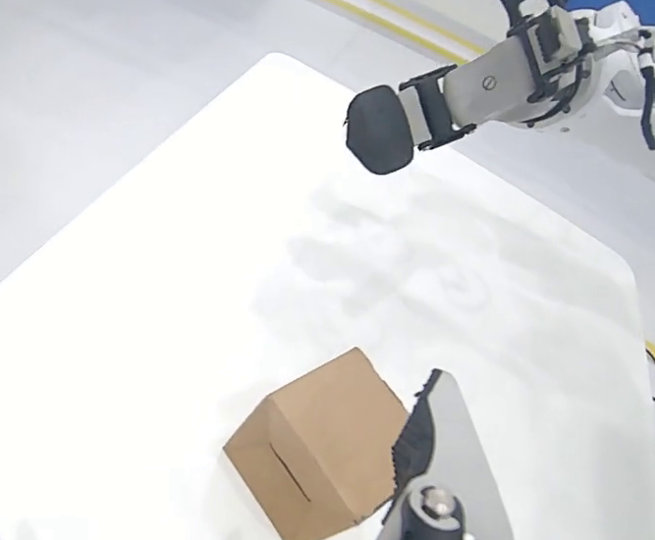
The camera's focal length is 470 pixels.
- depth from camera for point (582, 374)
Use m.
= 0.56
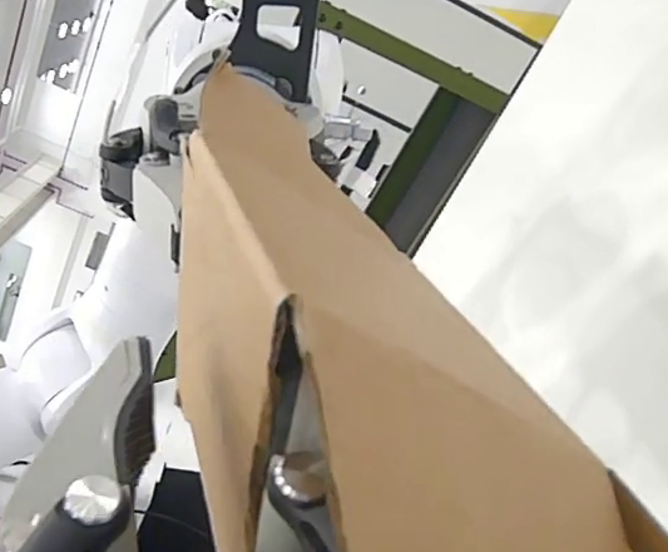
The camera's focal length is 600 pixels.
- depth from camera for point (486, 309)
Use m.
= 0.49
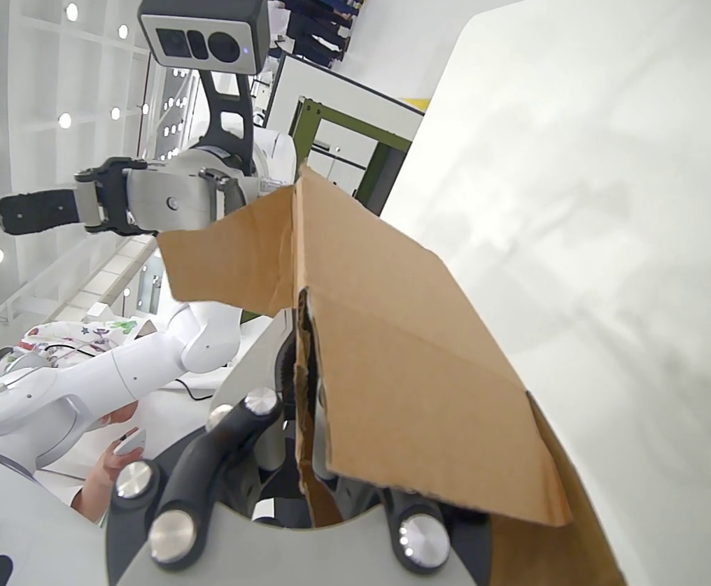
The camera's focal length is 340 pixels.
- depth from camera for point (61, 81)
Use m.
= 3.90
